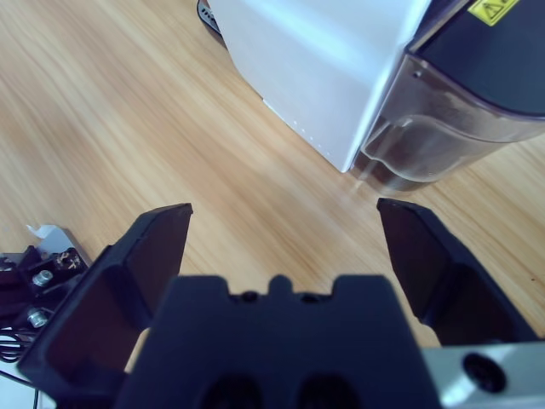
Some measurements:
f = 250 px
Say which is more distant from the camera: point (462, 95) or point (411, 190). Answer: point (411, 190)
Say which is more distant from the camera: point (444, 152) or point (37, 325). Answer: point (37, 325)
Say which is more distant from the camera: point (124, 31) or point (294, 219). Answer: point (124, 31)
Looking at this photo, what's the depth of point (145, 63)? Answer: 31.6 centimeters
